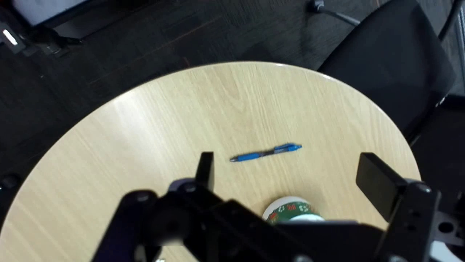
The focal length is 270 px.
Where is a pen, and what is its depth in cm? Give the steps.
Location: (266, 153)
Edge pixels: (229, 160), (300, 145)
Apparent size = √((300 - 229)² + (160 - 145)²) = 73 px
Physical size ≈ 14.0 cm
Depth = focal length · physical size / apparent size = 270 · 14.0 / 73 = 51.8 cm
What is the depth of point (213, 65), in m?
0.441
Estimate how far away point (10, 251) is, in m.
0.461
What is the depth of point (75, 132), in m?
0.422
